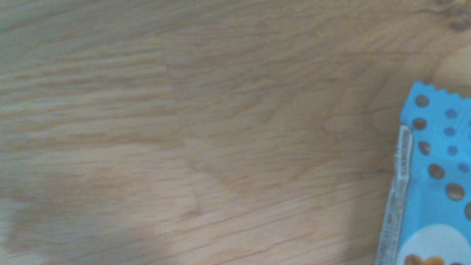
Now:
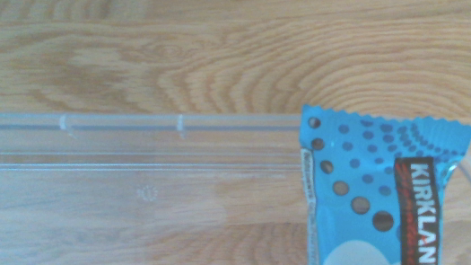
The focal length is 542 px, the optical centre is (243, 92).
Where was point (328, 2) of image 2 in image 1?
out of view
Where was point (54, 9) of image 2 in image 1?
out of view
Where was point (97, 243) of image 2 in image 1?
out of view
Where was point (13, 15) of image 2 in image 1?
out of view
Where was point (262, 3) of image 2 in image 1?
out of view
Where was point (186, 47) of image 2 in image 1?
out of view
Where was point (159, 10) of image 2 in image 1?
out of view
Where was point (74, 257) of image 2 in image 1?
out of view
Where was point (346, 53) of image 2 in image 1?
out of view
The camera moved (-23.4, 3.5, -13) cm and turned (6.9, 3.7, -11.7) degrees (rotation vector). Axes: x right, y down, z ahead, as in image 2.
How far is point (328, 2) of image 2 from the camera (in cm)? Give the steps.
In image 1: out of view, so can't triangulate
Depth by eye ~ 27.5 cm
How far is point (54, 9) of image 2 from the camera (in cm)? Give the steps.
In image 1: out of view, so can't triangulate
Depth by eye ~ 26.7 cm
